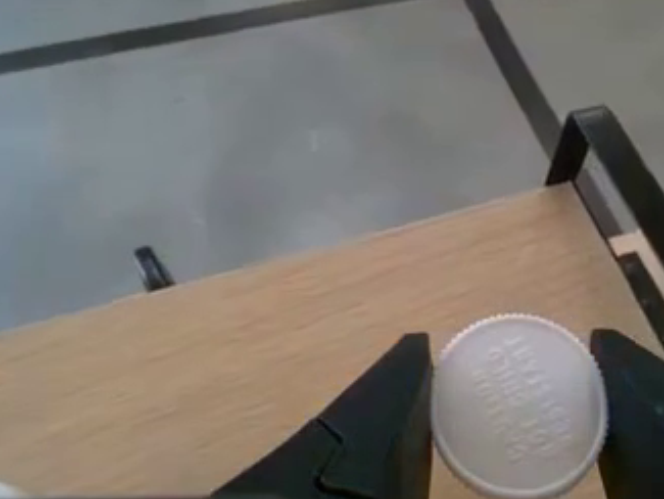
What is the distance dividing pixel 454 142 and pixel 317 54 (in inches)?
17.35

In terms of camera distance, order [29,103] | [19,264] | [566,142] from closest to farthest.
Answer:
[566,142] → [19,264] → [29,103]

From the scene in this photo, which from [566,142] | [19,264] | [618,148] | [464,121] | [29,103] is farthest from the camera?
[29,103]

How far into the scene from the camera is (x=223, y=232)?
1.42 metres

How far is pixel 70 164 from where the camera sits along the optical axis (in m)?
1.55

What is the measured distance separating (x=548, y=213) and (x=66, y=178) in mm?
1484

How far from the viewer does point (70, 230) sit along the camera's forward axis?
1.46 m

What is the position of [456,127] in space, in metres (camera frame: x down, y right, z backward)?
(-0.286, 0.296, -1.528)

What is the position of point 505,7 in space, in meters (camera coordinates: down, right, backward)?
(-0.654, 0.469, -1.724)

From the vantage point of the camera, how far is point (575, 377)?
0.296ft

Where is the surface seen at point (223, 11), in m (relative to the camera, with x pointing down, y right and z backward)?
(-0.623, -0.273, -1.799)

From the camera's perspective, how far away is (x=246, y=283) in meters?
0.19

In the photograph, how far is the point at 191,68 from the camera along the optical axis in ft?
5.55

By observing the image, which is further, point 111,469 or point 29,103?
point 29,103

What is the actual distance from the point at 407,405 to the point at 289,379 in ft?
0.31

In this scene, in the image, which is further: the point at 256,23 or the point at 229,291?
the point at 256,23

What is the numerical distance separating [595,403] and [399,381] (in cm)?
2.8

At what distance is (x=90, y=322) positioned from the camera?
0.610ft

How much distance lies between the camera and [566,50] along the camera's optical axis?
161.3 centimetres

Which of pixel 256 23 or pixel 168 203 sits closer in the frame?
pixel 168 203

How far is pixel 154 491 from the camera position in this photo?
160 mm

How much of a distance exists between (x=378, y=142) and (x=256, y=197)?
0.996 feet

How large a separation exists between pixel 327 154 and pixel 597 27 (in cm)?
80.7
